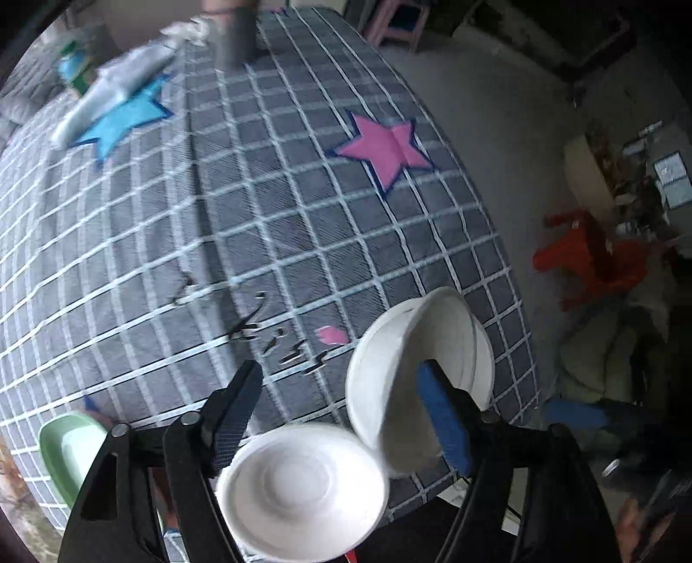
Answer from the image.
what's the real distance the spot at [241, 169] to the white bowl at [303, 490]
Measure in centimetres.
28 cm.

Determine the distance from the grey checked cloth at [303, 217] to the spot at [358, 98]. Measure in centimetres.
17 cm.

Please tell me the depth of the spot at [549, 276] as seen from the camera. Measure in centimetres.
106 cm.

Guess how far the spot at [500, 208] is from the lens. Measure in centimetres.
103 cm.

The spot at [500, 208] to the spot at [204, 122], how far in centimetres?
123 cm.

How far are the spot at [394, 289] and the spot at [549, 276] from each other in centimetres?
133 cm.

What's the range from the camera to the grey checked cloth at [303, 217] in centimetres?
21 cm.

